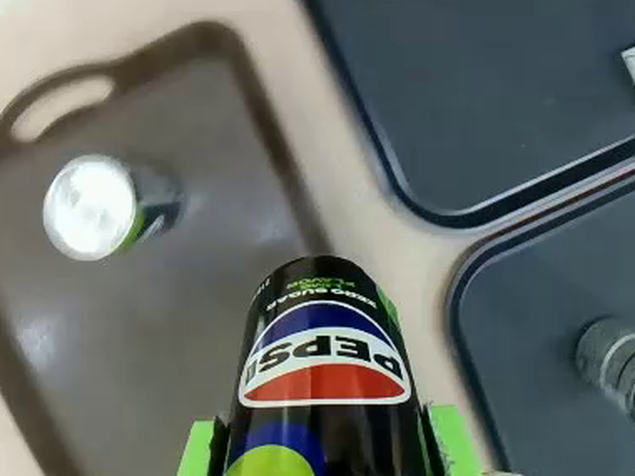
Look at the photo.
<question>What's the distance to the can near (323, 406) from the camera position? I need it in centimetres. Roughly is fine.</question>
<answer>12 centimetres from the camera.</answer>
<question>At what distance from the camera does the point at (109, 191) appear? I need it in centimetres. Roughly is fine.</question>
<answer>It's 31 centimetres away.</answer>
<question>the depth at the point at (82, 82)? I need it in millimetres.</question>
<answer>I'd say 417 millimetres.</answer>
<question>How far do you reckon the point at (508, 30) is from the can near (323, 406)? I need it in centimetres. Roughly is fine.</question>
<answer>My estimate is 37 centimetres.</answer>
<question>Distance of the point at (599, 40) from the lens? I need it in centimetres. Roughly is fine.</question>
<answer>Estimated at 41 centimetres.</answer>
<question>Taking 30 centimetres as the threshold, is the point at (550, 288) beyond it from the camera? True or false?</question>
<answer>true</answer>
